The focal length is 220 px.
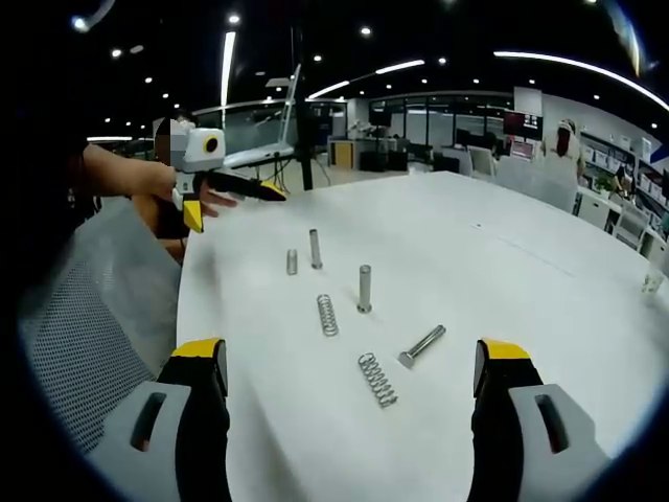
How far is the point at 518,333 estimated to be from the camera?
0.603 feet

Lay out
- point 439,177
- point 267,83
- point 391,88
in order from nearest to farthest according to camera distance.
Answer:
1. point 439,177
2. point 267,83
3. point 391,88

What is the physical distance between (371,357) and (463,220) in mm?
437

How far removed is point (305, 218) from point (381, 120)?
5.295m

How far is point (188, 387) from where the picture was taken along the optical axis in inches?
2.19

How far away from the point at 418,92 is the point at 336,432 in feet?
20.805

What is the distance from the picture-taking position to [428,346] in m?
0.194

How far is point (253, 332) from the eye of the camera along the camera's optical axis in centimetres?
21.9

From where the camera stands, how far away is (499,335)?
0.622 feet

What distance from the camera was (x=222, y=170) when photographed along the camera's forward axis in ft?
0.925

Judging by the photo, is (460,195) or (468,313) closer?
(468,313)

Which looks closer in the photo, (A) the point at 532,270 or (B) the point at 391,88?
(A) the point at 532,270

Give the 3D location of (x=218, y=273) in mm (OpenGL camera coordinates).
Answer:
(-204, -44, -323)

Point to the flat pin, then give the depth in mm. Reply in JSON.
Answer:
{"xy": [421, 346], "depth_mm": 192}

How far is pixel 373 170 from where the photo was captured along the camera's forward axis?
5.023m

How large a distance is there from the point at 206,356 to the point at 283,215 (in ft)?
1.609

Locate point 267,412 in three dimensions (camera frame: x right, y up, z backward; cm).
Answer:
(-6.2, -13.7, -13.7)

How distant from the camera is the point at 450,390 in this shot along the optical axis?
14.7 centimetres
